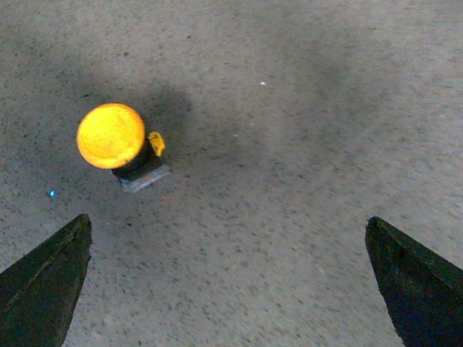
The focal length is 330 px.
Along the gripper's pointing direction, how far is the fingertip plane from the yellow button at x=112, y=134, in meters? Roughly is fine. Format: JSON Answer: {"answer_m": 0.09}
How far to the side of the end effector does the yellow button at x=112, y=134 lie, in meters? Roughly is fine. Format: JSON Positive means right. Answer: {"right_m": -0.06}
